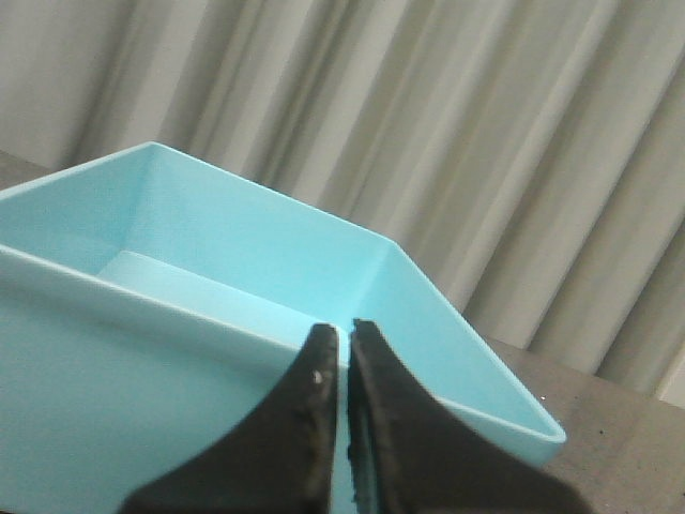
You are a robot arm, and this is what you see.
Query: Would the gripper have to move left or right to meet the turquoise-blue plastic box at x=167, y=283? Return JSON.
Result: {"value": "left"}
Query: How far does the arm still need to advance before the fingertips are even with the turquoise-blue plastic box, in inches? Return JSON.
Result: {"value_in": 11.9}
